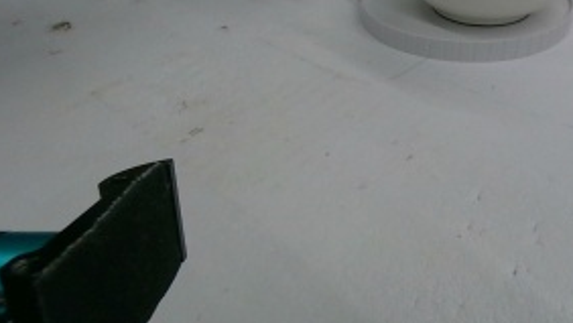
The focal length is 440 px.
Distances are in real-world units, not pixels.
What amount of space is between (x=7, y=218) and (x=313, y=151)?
0.157 metres

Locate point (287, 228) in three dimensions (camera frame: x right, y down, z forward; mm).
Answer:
(1, 31, 205)

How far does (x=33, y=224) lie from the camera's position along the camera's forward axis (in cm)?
23.2

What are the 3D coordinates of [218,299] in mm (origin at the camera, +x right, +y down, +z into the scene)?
(-26, 55, 182)

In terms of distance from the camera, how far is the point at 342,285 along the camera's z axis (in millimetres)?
177

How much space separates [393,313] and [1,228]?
0.192 meters

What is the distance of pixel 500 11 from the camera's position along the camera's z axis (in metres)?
0.277

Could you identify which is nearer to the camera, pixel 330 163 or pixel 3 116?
pixel 330 163

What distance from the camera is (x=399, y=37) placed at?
312 millimetres

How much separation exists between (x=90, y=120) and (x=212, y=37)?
12.2 centimetres

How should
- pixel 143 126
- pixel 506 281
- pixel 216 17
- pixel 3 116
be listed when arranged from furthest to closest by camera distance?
1. pixel 216 17
2. pixel 3 116
3. pixel 143 126
4. pixel 506 281

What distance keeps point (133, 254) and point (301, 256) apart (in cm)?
12.1

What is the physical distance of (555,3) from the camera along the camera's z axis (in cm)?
31.5

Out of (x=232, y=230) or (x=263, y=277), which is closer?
(x=263, y=277)

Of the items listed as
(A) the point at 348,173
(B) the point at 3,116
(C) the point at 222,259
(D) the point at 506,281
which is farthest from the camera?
(B) the point at 3,116

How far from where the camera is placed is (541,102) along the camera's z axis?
24.6 cm

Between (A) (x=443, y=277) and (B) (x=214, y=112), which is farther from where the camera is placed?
(B) (x=214, y=112)

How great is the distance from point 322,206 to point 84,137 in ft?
0.526

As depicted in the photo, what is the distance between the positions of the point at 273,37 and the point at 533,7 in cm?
19.2

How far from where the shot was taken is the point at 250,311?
0.577 ft

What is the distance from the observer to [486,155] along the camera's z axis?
22.0 cm

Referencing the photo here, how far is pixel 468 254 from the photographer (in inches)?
6.98

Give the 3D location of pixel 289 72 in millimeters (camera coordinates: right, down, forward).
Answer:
(3, -63, 311)
